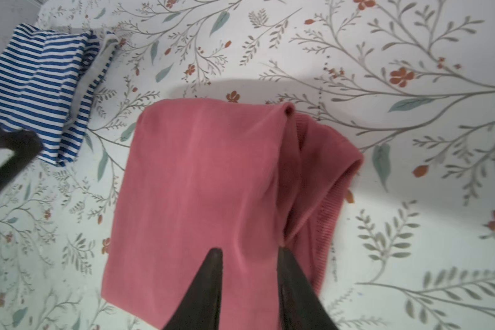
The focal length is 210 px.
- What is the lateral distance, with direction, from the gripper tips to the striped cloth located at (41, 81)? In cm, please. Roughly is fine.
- left: 31 centimeters
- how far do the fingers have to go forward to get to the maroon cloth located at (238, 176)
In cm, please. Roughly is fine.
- 6 centimeters
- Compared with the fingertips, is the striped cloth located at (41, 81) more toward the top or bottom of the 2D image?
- top
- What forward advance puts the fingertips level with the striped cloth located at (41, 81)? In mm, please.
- 248 millimeters
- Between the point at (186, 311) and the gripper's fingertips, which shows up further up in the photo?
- the gripper's fingertips
